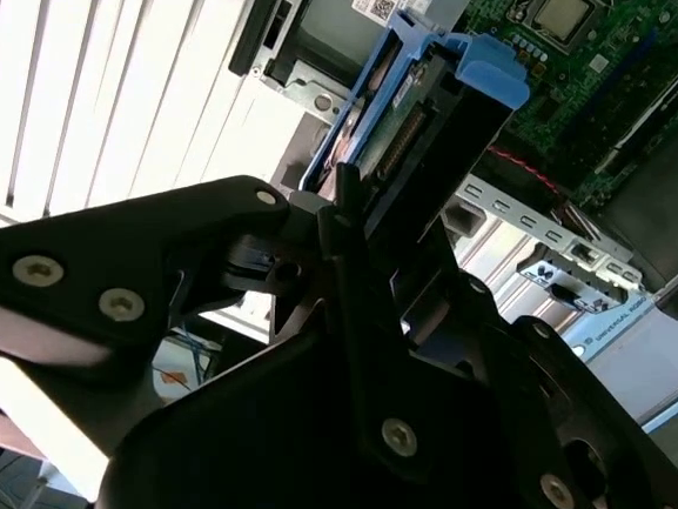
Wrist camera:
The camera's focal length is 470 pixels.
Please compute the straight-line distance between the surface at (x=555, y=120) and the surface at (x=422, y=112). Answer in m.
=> 0.348 m
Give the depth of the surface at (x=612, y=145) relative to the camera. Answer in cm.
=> 35.6 cm
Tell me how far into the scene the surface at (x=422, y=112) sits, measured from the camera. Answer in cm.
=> 12.7 cm
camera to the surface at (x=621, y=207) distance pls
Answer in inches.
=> 17.1 in
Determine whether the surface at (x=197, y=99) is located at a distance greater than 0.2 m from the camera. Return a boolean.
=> true
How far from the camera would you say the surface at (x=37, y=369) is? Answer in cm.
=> 6.8 cm
